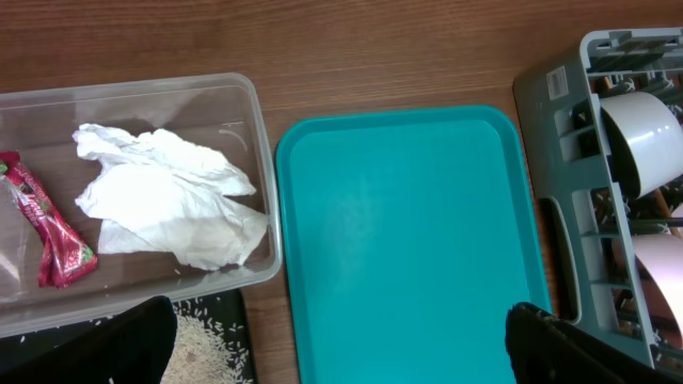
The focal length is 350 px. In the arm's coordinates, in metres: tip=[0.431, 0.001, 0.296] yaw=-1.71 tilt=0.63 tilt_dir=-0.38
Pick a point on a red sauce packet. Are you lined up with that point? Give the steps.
Red sauce packet: at (53, 228)
Going straight down, the gripper lands at: (296, 263)
Gap right in the image: about -0.233 m
Gap up in the image: about 0.033 m
Image right, in the arm's axes = (cos(yaw), sin(yaw)) = (cos(-1.71), sin(-1.71)) = (-0.139, -0.990)
Image up, in the arm's axes = (-sin(yaw), cos(yaw)) = (0.990, -0.139)
Move = gap right * image right + gap up * image up = -0.233 * (-0.139, -0.990) + 0.033 * (0.990, -0.139) = (0.065, 0.226) m
New position = tip + move = (0.431, 0.001) + (0.065, 0.226) = (0.496, 0.227) m
Distance to move = sqrt(0.065^2 + 0.226^2) = 0.235 m
Lined up (within 0.02 m)? 0.235 >= 0.02, so no
